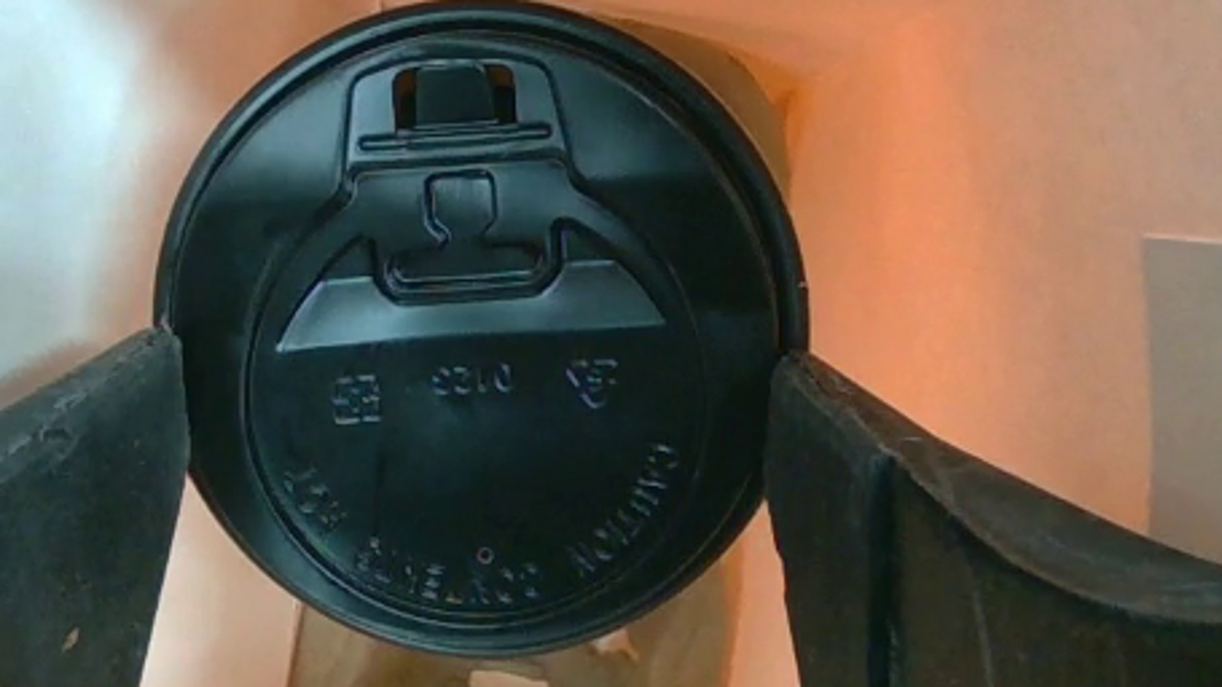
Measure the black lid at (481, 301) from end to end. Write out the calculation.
True size ≈ 8.2 cm
Opposite edges: (418, 6), (557, 648)
Size in the image = √((557 - 418)² + (648 - 6)²) = 657 px
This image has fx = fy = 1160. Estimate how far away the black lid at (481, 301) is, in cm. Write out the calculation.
Depth = focal length × true size / size in the image = 1160 × 8.2 / 657 = 14.5 cm
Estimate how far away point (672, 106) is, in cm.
14.3
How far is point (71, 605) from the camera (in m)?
0.110
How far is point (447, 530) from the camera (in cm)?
14.5
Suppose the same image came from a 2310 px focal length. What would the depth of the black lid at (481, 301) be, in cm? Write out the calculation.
Depth = focal length × true size / size in the image = 2310 × 8.2 / 657 = 28.8 cm
